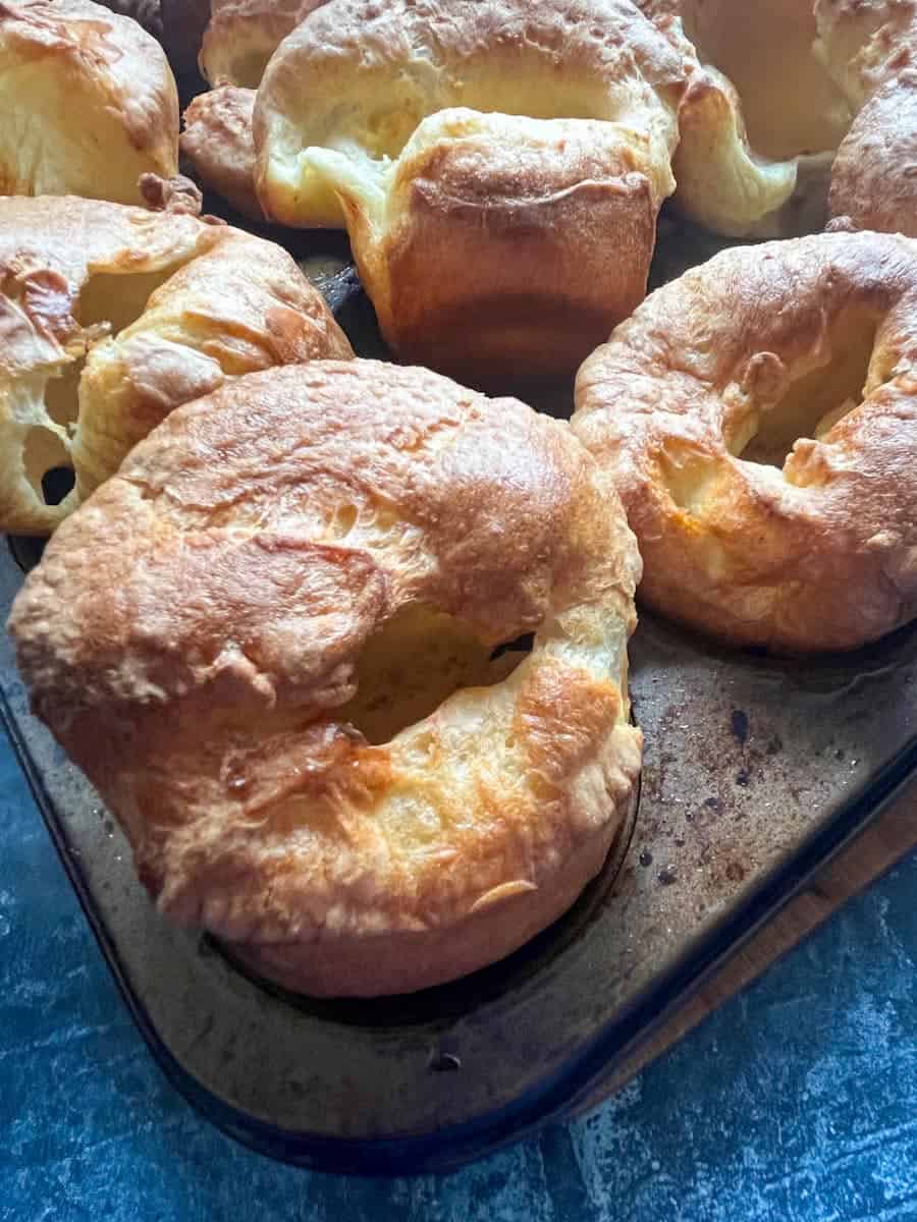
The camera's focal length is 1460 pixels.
What is the distance between the camera and the browned crust at 279,641? Give it in m.
=> In camera coordinates, the browned crust at 279,641 has a depth of 0.200 m.
Hey, which is nearer the camera, the spot at 816,387 or the spot at 269,994?
=> Of the spot at 816,387 and the spot at 269,994, the camera is closer to the spot at 269,994.
Estimate the distance between the camera and the spot at 102,877. Give it in m.
=> The camera sees the spot at 102,877 at a depth of 0.233 m.
depth of the spot at 396,294
Give it in m.
=> The spot at 396,294 lies at roughly 0.278 m from the camera.
If you measured straight from the spot at 396,294 to the browned crust at 279,641 with a ruler, what would you get? Give it in m.
=> The straight-line distance between the spot at 396,294 and the browned crust at 279,641 is 0.102 m.
Using depth, how far is the spot at 269,994 from the spot at 102,877? Give it in m.
=> A string stretched from the spot at 269,994 to the spot at 102,877 would measure 0.034 m.
